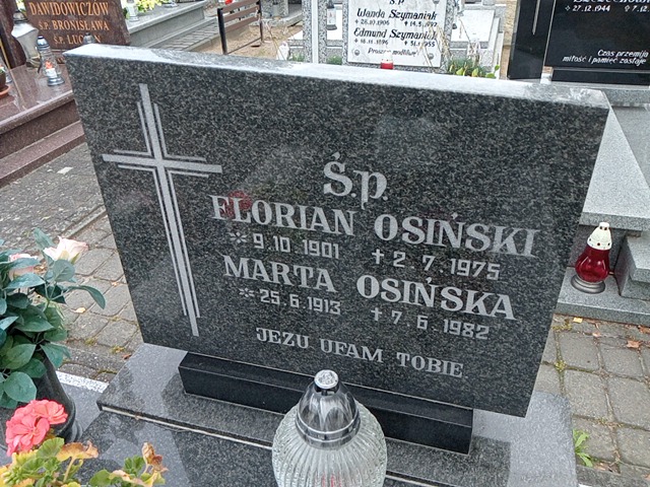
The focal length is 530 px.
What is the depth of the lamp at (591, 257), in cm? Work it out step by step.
Edge pixels: (603, 221), (585, 293)
Real size ≈ 24.9 cm
Apparent size = √((603 − 585)² + (293 − 221)²) = 74 px
Distance from the camera = focal length × real size ÷ apparent size = 530 × 24.9 ÷ 74 = 178.3 cm
